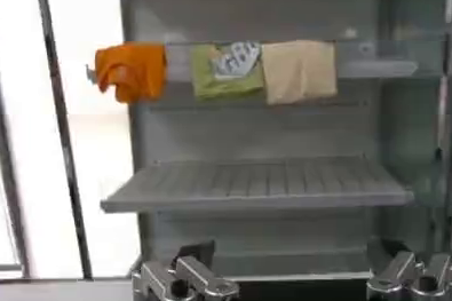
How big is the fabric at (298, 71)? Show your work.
Real size ≈ 18.6 cm
Opposite edges: (265, 75), (334, 67)
Apparent size = √((334 − 265)² + (75 − 67)²) = 69 px
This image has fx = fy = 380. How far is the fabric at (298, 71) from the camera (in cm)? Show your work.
Distance from the camera = focal length × real size / apparent size = 380 × 18.6 / 69 = 102.4 cm
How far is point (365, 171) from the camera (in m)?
1.305
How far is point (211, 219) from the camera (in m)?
1.477
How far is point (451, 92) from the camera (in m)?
0.923
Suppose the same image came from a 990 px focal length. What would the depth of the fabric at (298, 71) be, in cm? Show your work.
Distance from the camera = focal length × real size / apparent size = 990 × 18.6 / 69 = 266.9 cm
